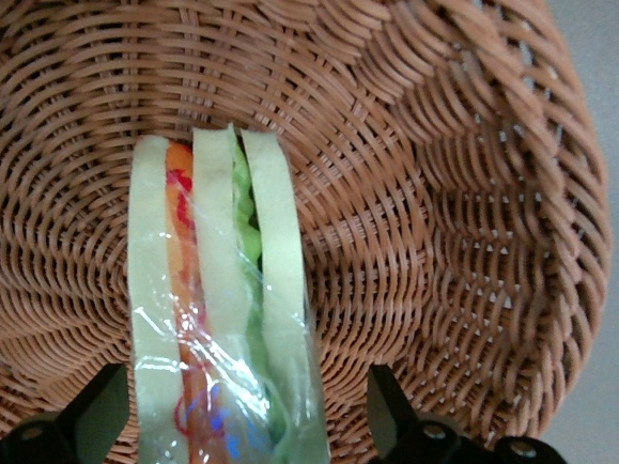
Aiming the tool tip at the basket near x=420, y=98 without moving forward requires fifty-five millimetres to the right and one hundred millimetres up.
